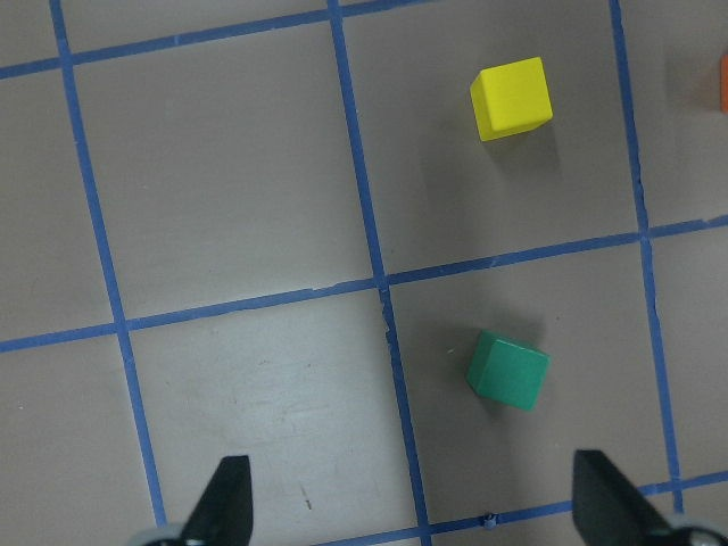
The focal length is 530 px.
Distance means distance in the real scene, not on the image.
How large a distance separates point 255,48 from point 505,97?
219mm

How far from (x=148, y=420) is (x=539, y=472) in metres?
0.365

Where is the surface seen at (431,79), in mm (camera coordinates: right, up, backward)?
(57, 173, -465)

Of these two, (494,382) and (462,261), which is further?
(462,261)

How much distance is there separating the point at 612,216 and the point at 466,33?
0.208 meters

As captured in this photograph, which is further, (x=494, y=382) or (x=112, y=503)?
(x=112, y=503)

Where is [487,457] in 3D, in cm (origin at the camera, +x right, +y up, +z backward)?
(11.2, -17.0, -49.1)

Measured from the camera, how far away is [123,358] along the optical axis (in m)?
0.479

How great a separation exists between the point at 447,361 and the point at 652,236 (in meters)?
0.217

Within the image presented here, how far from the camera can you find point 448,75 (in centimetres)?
46.5

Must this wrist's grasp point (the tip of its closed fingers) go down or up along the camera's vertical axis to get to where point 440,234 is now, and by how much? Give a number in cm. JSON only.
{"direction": "up", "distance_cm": 9.4}

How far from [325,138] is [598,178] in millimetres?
247

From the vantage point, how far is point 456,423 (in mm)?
488

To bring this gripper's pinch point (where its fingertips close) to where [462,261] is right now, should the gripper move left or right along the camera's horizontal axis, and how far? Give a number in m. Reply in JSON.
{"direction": "right", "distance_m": 0.074}

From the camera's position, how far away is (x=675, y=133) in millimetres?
471

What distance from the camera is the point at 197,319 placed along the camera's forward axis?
1.565ft

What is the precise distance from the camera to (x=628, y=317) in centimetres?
48.3

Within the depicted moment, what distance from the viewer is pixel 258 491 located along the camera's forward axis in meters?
0.490

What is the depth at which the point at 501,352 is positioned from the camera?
432 millimetres

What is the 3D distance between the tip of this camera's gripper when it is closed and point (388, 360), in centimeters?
32.3

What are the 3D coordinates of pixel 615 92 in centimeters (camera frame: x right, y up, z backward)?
(22.1, 16.2, -46.8)

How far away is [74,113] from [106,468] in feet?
1.056

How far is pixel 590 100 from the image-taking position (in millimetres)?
468

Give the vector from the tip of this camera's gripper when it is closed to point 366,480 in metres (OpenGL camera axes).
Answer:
(-0.013, -0.134, -0.330)

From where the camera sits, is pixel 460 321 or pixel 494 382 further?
pixel 460 321
